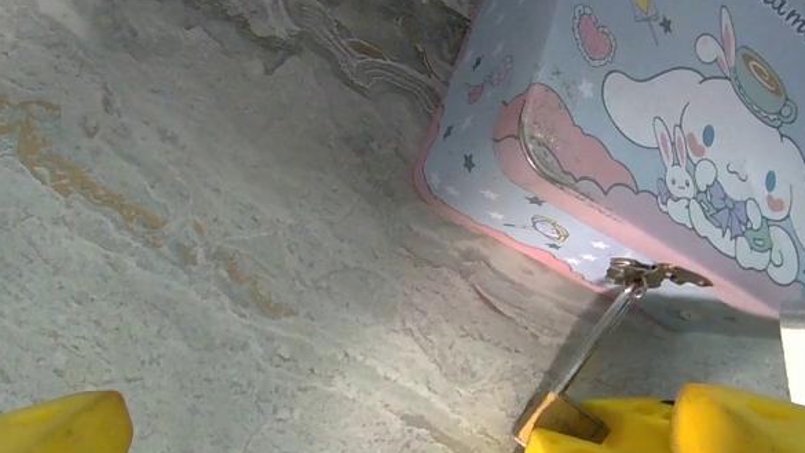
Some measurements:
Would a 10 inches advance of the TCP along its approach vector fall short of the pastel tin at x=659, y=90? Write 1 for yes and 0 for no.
0

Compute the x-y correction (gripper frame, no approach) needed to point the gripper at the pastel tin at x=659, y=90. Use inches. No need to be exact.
4 right, then 1 up

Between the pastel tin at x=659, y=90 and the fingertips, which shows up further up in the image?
the pastel tin at x=659, y=90

